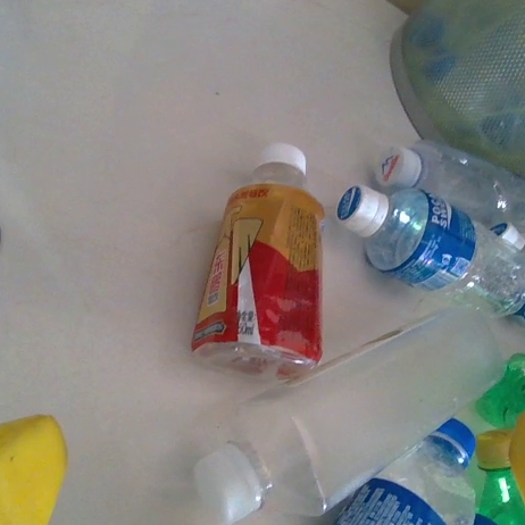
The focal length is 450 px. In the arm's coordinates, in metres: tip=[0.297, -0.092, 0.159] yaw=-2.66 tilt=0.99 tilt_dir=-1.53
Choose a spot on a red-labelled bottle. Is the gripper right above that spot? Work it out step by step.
Red-labelled bottle: at (263, 277)
Where the gripper would land: (117, 452)
Offset right in the image ≈ 0.043 m
Offset up in the image ≈ 0.076 m
Image right, in the arm's axes = (cos(yaw), sin(yaw)) = (cos(-2.66), sin(-2.66)) = (-0.886, -0.463)
Image up, in the arm's axes = (-sin(yaw), cos(yaw)) = (0.463, -0.886)
Move = offset right × image right + offset up × image up = 0.043 × (-0.886, -0.463) + 0.076 × (0.463, -0.886) = (-0.003, -0.087) m
Target = tip + move = (0.297, -0.092) + (-0.003, -0.087) = (0.294, -0.179) m
Distance to move = √((-0.003)² + (-0.087)²) = 0.087 m
Lined up (within 0.02 m)? 0.087 ≥ 0.02, so no
